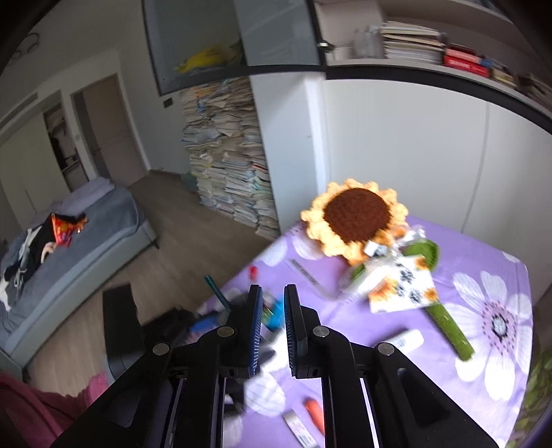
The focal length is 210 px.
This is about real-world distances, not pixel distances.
The straight-line distance between pixel (155, 191) and pixel (144, 99) is 1.36m.
Pixel (155, 191) has a depth from the camera of 2.32m.
In this image, the depth of pixel (144, 99) is roughly 2.03m.
